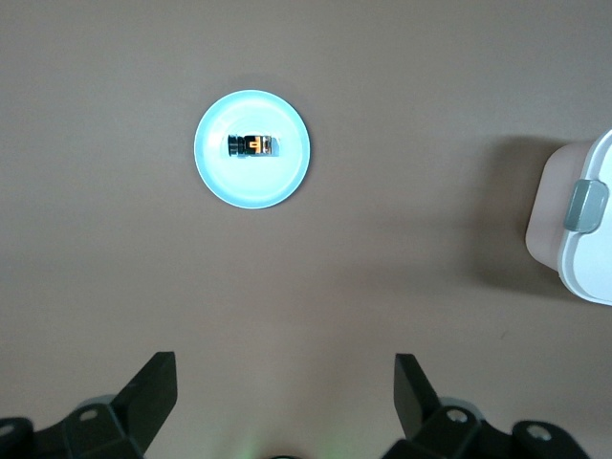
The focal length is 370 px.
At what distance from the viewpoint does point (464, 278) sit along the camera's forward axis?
2.065 ft

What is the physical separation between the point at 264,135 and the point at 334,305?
309mm

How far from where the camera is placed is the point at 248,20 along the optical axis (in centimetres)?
56.9

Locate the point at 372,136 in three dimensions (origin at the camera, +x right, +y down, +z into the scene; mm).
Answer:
(102, -156, 593)

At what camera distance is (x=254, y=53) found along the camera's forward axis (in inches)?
22.71

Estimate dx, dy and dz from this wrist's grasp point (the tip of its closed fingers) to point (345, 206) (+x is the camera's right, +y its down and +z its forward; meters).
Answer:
(0.071, -0.108, 0.450)

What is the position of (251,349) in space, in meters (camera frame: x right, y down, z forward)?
(-0.102, 0.208, 0.664)

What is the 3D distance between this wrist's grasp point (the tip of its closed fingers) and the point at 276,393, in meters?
0.566

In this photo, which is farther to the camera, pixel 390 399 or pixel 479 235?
pixel 390 399

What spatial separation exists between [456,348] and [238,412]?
415 mm

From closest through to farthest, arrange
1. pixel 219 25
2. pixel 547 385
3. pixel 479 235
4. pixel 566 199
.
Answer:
1. pixel 566 199
2. pixel 219 25
3. pixel 479 235
4. pixel 547 385

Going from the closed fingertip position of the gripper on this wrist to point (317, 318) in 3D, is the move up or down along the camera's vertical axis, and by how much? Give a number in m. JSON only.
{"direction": "down", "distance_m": 0.087}

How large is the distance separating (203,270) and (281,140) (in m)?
0.259

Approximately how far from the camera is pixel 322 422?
27.00 inches

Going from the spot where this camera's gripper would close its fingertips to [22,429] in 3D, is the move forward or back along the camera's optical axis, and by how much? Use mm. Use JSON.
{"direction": "back", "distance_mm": 67}

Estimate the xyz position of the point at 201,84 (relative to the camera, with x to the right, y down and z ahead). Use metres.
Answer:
(-0.172, -0.237, 0.588)

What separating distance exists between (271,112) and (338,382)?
0.484 metres

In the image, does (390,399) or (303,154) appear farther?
(390,399)

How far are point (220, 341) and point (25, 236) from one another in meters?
0.386

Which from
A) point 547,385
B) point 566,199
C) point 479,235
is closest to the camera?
point 566,199

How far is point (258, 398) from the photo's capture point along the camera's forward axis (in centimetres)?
68.1

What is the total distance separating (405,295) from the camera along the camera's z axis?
0.638 meters

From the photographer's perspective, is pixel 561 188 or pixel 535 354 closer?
pixel 561 188

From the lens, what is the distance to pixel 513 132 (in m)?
0.585

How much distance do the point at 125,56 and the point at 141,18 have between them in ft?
0.206

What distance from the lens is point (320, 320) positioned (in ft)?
2.134

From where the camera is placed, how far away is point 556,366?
2.138ft
